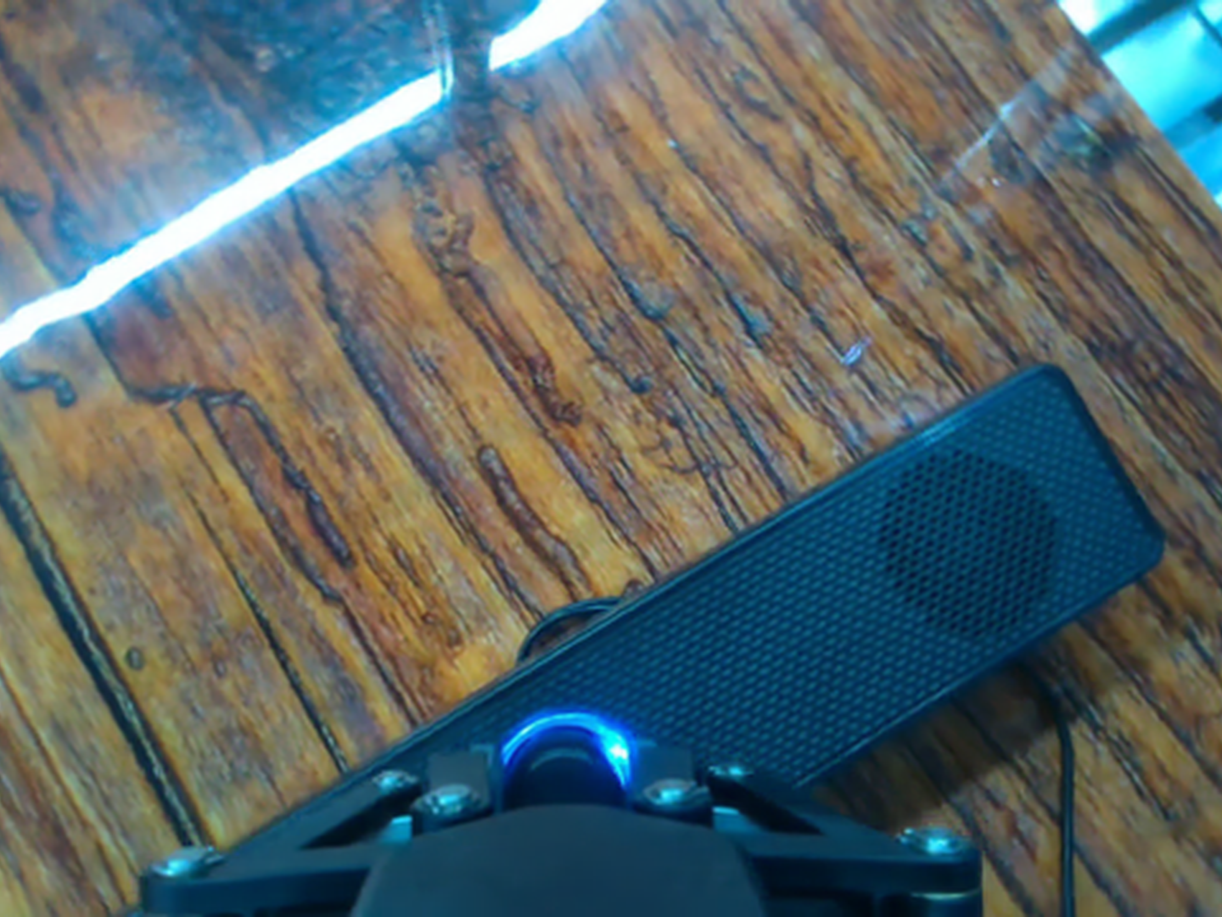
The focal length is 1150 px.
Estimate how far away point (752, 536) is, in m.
0.274
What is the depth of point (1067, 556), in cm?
27.8
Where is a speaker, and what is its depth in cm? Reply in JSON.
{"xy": [917, 571], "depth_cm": 27.5}
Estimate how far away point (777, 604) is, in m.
0.273
